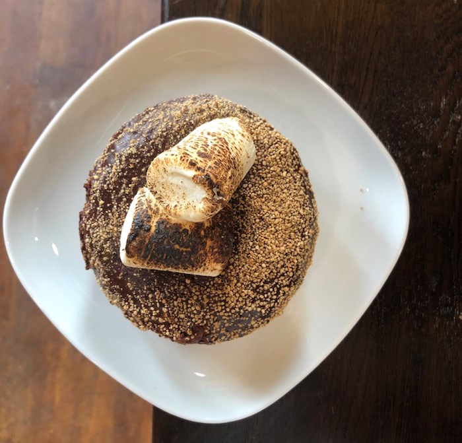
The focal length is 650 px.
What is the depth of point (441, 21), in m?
0.279
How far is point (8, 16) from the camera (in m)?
0.297
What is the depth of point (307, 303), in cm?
27.8
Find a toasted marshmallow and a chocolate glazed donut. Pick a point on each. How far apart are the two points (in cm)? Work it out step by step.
Toasted marshmallow: at (174, 239), depth ~ 22.5 cm
Chocolate glazed donut: at (255, 229), depth ~ 24.1 cm
Gap in the image plane ~ 2.9 cm
Depth gap = 24.1 - 22.5 = 1.6 cm
Total distance = sqrt(gap in the image plane**2 + depth gap**2) = sqrt(2.9**2 + 1.6**2) = 3.3 cm
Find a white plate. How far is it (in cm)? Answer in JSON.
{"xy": [333, 180], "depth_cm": 27.9}
